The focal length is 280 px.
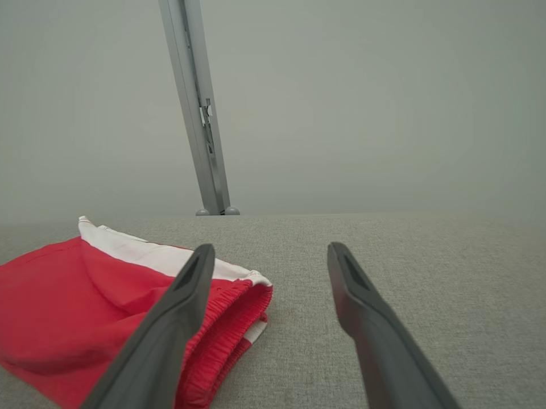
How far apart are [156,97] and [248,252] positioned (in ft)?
1.549

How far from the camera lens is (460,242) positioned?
32.2cm

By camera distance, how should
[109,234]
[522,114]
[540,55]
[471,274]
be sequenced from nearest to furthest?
[471,274], [109,234], [540,55], [522,114]

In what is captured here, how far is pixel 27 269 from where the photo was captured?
284 millimetres

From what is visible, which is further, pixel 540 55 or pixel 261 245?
pixel 540 55

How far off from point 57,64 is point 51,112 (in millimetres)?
110

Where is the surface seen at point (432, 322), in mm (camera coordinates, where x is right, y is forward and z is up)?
(128, 217, -95)

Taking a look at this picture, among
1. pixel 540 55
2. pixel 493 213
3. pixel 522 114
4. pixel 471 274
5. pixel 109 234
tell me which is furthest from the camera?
pixel 493 213

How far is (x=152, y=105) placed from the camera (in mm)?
627

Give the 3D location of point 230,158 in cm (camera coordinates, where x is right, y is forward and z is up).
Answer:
(-10.2, 67.3, 10.8)

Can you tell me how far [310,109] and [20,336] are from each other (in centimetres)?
57.4

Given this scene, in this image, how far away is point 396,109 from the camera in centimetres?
58.5

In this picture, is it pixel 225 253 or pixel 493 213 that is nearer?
pixel 225 253

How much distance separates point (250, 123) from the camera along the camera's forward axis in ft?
2.073

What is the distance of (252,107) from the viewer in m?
0.616

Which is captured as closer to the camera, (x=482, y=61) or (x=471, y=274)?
(x=471, y=274)

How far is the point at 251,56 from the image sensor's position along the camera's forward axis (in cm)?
57.4

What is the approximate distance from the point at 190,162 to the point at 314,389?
1.958 ft

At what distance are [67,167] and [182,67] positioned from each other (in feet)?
1.320

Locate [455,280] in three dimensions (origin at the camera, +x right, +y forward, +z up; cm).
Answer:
(17.3, 26.1, -7.2)

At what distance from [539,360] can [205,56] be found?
65.8 cm

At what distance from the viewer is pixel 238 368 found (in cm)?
18.7

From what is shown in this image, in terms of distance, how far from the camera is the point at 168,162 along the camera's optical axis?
2.232 feet
